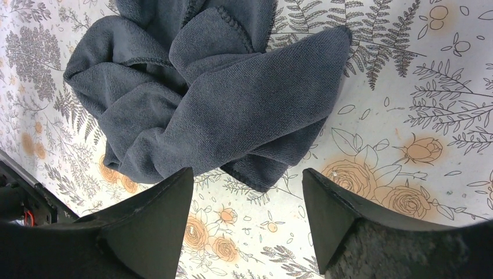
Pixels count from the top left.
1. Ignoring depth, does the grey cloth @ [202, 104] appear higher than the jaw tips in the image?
yes
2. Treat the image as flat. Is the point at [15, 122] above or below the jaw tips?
above
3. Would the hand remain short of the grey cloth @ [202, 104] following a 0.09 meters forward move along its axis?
no
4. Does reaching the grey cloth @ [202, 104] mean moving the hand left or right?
left
